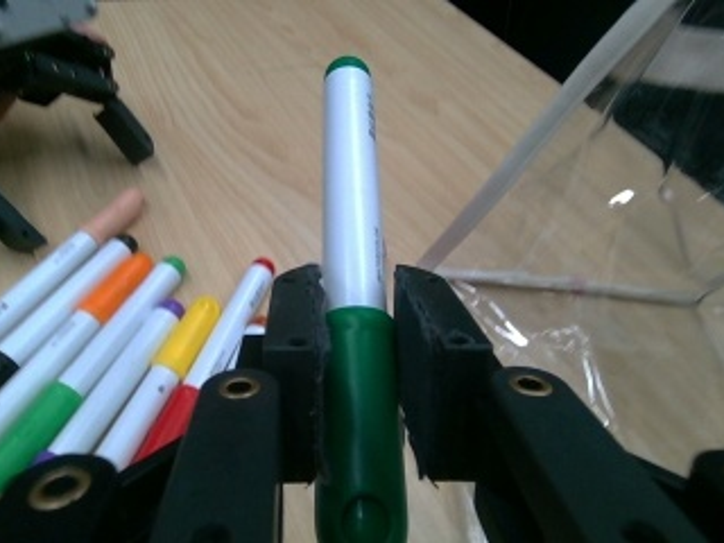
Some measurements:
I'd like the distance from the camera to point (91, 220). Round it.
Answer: 26 centimeters
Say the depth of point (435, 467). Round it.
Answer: 8 centimeters
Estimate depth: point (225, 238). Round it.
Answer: 29 centimeters
